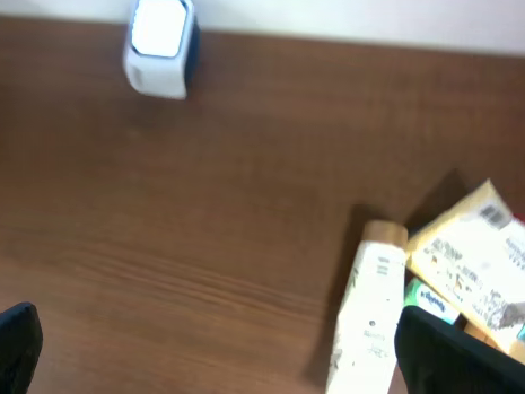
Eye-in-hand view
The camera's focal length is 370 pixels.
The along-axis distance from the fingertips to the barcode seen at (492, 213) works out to 27 centimetres.
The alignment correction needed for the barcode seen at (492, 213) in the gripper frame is 29 centimetres right and 11 centimetres down.
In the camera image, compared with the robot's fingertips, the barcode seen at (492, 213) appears higher.
